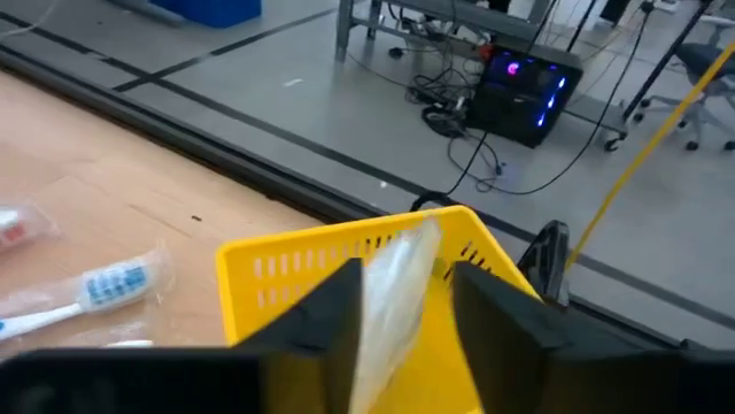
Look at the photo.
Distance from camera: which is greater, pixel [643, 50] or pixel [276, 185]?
Pixel [643, 50].

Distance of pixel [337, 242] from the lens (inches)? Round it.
About 8 inches.

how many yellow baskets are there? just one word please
one

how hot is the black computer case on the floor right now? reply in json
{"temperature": null, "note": "can't tell from the photo"}

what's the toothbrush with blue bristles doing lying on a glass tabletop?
it's on a wood-look surface, not glass

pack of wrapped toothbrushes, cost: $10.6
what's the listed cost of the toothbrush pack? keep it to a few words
$10.6

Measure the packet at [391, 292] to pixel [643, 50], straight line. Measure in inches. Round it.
About 148 inches.

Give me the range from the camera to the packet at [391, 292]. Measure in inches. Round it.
About 5 inches.

